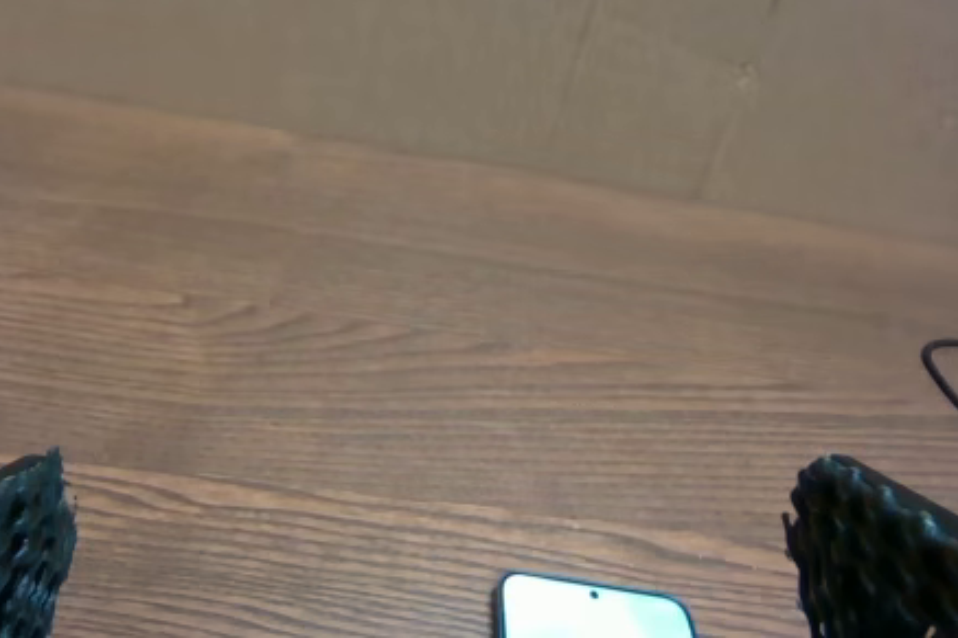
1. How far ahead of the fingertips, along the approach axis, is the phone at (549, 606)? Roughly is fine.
11 cm from the fingertips.
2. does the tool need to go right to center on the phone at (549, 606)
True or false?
true
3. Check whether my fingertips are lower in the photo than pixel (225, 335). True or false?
True.
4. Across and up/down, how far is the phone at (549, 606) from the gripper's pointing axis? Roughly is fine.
Shift 5 cm right and 17 cm down.
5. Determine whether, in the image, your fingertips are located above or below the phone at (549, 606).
In the image, the fingertips are above the phone at (549, 606).
